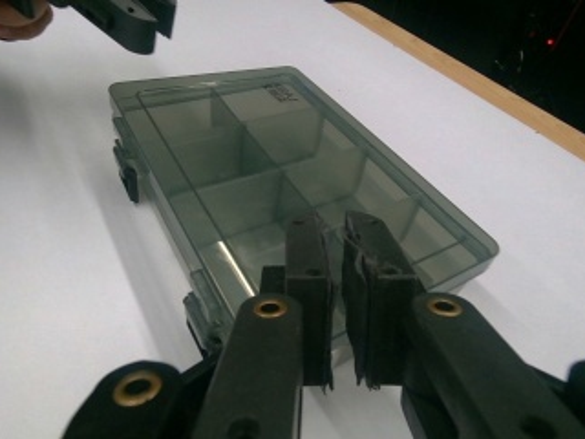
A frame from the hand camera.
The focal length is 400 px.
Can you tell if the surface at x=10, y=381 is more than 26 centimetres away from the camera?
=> No.
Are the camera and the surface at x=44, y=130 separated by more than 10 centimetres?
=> Yes.
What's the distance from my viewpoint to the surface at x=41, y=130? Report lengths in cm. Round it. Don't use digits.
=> Twenty-eight centimetres.
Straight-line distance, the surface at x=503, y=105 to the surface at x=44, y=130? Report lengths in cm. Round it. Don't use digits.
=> Forty-five centimetres.
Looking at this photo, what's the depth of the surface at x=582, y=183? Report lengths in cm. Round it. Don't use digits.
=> Thirty-two centimetres.
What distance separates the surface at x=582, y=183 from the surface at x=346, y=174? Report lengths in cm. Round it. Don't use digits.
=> Twenty-two centimetres.
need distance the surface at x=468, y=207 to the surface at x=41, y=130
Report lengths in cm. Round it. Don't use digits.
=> Thirty-one centimetres.
